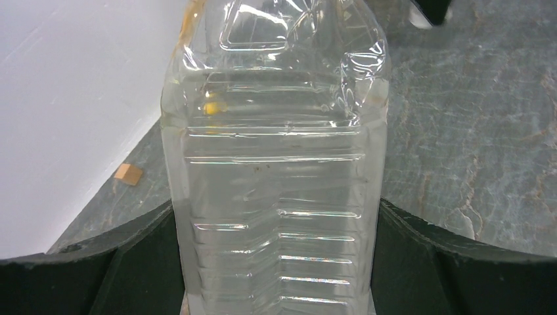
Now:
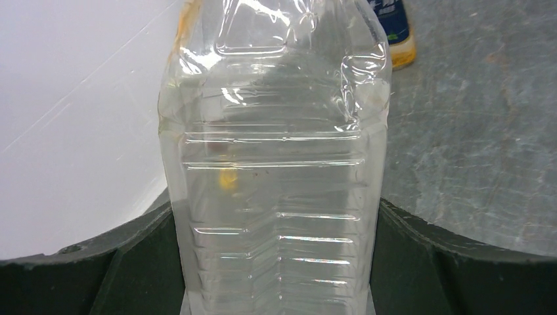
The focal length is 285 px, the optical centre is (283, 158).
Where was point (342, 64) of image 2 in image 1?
moved
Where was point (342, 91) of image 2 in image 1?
moved
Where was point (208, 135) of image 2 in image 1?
moved
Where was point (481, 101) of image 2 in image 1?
[450, 16]
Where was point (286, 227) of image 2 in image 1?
moved
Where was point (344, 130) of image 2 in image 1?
moved
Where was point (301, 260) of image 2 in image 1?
moved
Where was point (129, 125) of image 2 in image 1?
[108, 64]
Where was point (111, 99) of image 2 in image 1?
[87, 35]
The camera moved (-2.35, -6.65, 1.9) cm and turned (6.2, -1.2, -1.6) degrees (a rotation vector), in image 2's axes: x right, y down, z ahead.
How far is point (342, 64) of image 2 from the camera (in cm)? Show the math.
Same point in image 1: it moved, so can't triangulate
Depth ≈ 8.7 cm
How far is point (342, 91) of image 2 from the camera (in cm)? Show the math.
Same point in image 1: it moved, so can't triangulate
Depth ≈ 8.6 cm
